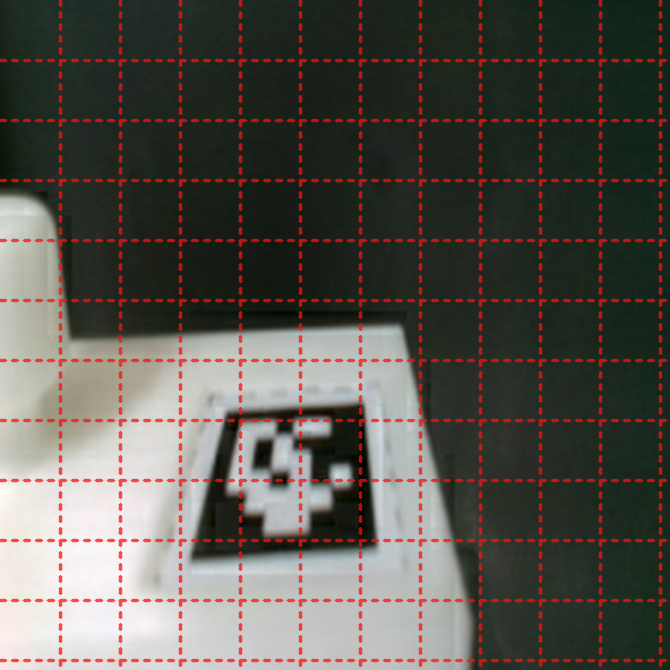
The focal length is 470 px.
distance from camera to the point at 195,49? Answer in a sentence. It's 12.2 cm away.
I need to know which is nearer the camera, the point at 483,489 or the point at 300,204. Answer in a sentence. The point at 300,204 is nearer the lens.
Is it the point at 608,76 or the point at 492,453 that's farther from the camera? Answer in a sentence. That's the point at 492,453.
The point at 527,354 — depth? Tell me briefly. Somewhere near 14.5 cm.
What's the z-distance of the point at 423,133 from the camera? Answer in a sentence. I'd say 12.9 cm.
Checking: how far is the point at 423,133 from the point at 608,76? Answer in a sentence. My estimate is 5.1 cm.
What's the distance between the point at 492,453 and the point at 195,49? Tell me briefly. roughly 11.0 cm
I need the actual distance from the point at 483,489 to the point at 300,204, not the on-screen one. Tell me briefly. About 7.9 cm, straight-line.
